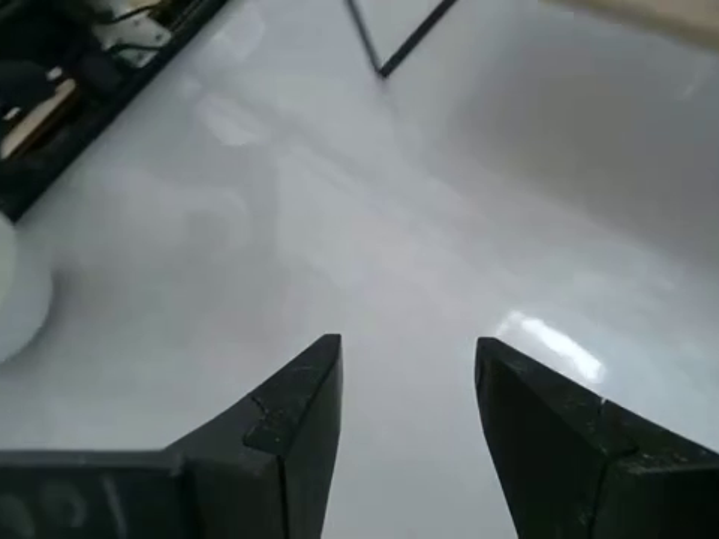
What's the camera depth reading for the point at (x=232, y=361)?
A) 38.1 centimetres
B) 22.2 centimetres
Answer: A
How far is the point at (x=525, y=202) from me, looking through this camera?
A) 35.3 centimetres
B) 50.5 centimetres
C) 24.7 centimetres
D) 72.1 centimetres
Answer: A
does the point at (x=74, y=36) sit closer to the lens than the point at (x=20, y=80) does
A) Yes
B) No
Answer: B
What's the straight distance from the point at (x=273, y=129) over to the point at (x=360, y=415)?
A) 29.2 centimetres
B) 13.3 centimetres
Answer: A
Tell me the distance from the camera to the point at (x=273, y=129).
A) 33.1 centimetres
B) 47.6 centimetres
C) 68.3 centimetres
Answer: B
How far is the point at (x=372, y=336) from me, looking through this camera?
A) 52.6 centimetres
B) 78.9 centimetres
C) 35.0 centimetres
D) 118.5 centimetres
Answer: C
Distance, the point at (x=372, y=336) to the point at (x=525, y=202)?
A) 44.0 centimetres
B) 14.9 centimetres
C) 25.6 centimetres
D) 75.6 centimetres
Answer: B
